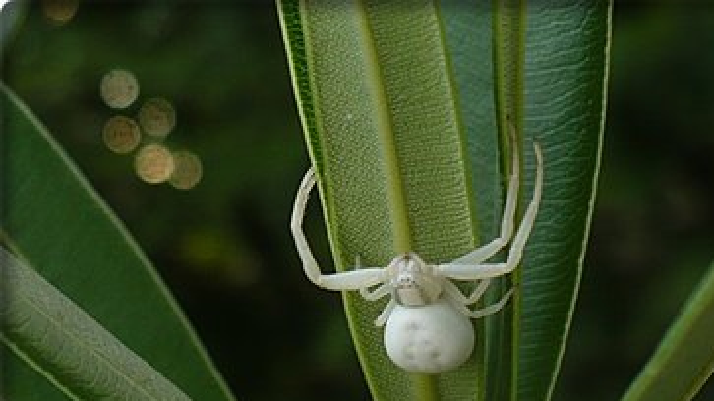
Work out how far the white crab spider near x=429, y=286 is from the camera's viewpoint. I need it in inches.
7.2 inches
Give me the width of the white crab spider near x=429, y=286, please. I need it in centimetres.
2.1 centimetres
